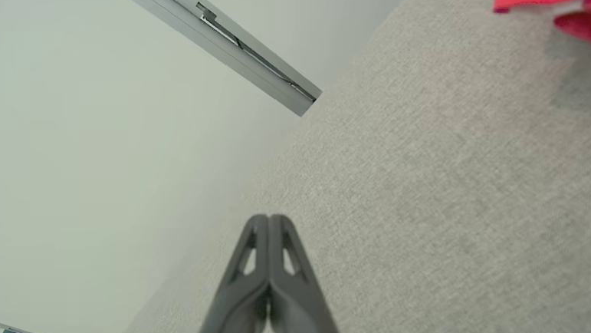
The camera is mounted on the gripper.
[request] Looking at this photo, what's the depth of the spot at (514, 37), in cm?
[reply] Maybe 21.2 centimetres.
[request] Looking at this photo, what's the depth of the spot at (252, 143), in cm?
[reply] Maybe 75.5 centimetres.
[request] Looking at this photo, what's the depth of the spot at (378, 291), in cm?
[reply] Maybe 18.7 centimetres.
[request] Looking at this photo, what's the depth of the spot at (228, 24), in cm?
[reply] Maybe 64.1 centimetres.
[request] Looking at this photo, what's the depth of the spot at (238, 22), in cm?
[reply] Maybe 64.3 centimetres.
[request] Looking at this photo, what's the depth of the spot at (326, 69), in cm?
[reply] Maybe 70.0 centimetres.
